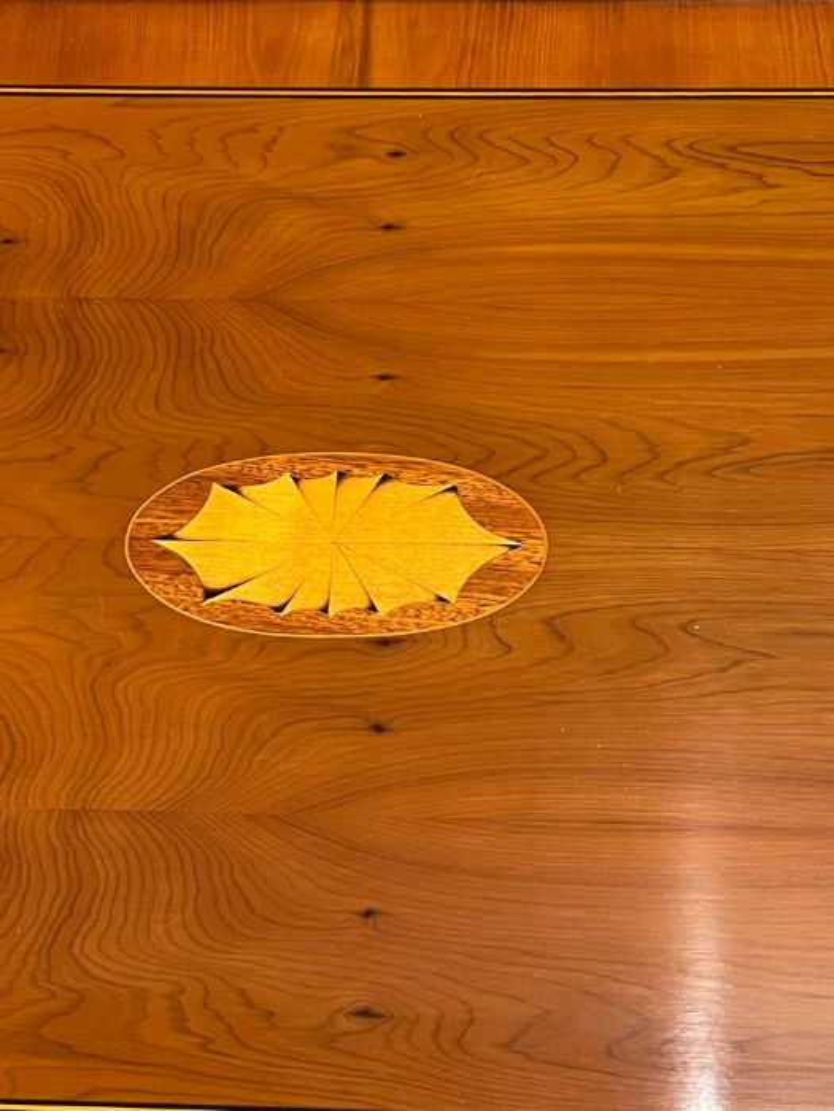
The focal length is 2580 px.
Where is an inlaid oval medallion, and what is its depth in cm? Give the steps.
Location: (337, 546)
Opposite edges: (127, 543), (544, 546)
Size in the image = sqrt((544 - 127)^2 + (546 - 543)^2) = 417 px
Physical size: about 16.0 cm
Distance from the camera = focal length * physical size / size in the image = 2580 * 16.0 / 417 = 99.0 cm
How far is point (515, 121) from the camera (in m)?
1.124
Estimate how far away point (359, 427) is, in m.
1.024
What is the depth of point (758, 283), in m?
1.067
